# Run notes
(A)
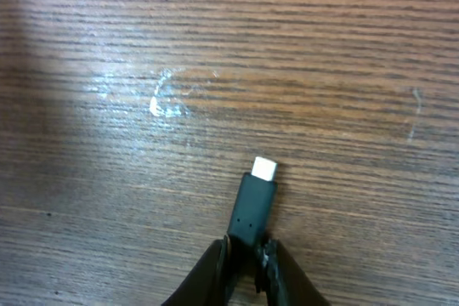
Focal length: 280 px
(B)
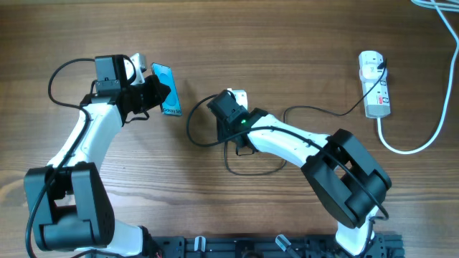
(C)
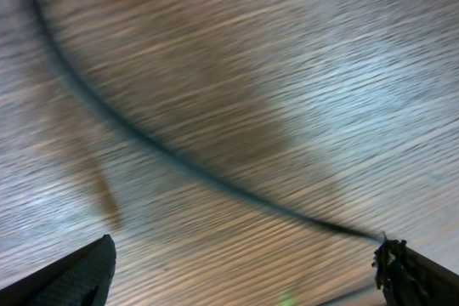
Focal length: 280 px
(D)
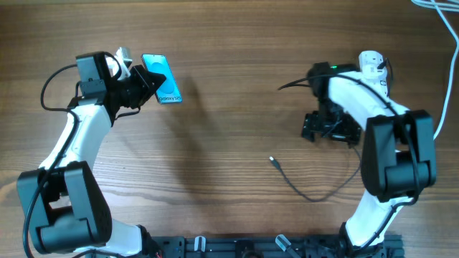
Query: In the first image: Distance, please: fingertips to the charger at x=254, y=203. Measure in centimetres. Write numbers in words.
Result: two centimetres
